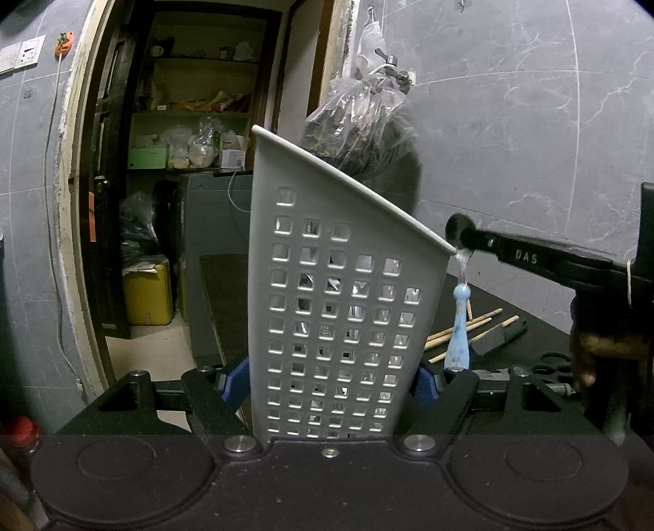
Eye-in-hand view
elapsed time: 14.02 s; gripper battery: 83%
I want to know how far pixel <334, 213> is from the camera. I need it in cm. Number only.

9.0

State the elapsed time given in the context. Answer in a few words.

14.02 s

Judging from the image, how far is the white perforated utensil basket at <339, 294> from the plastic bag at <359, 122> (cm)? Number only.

52.5

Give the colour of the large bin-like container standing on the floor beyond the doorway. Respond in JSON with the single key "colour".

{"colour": "yellow"}

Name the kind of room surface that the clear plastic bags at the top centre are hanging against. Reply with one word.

Wall

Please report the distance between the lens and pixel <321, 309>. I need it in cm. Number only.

10.2

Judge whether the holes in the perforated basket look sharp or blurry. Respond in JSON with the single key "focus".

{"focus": "sharp"}

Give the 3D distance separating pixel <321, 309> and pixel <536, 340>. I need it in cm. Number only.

39.4

